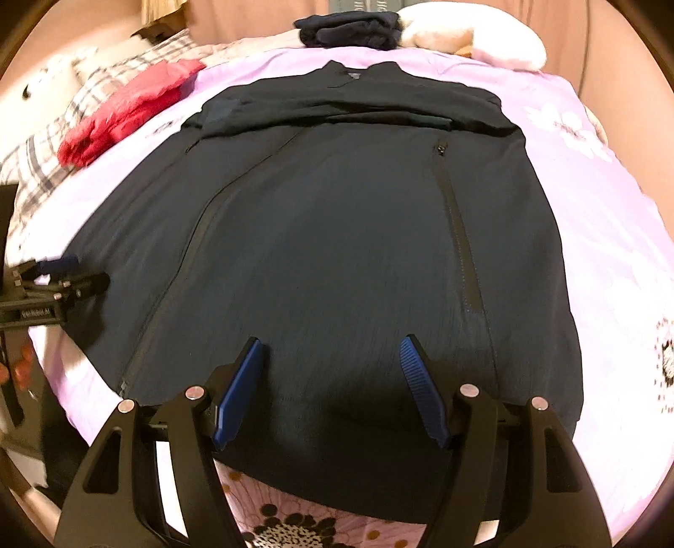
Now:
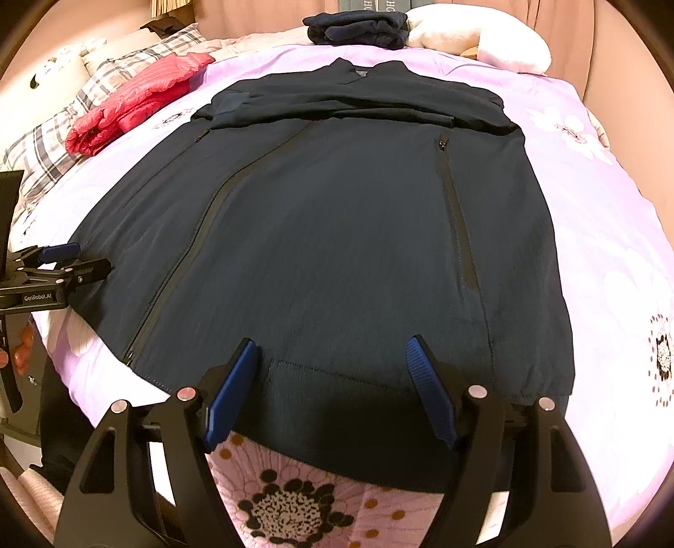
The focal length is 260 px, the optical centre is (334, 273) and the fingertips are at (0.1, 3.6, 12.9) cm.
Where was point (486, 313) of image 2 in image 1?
[488, 321]
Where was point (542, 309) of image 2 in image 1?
[548, 323]
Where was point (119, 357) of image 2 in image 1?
[113, 385]
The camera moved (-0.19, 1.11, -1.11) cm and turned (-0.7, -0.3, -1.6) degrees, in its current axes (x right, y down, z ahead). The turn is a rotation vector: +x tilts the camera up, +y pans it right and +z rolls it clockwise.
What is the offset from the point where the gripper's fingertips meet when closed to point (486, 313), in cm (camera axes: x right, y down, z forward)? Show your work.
Match in image 1: (488, 321)
Lens distortion: too large to triangulate
Depth by eye ≈ 12.0 cm
Right of the camera ≈ 8.1 cm
Down from the camera ≈ 2.1 cm
From the fingertips = (right, down, depth) - fingertips = (8.1, 2.1, 12.0) - (0.1, 3.6, 12.9) = (8.0, -1.5, -0.9) cm
Between the fingers? no
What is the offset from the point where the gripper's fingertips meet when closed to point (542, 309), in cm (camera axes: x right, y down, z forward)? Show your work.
Match in image 1: (548, 323)
Lens distortion: too large to triangulate
Depth by eye ≈ 11.6 cm
Right of the camera ≈ 12.3 cm
Down from the camera ≈ 2.1 cm
From the fingertips = (right, down, depth) - fingertips = (12.3, 2.1, 11.6) - (0.1, 3.6, 12.9) = (12.2, -1.5, -1.3) cm
Between the fingers? no
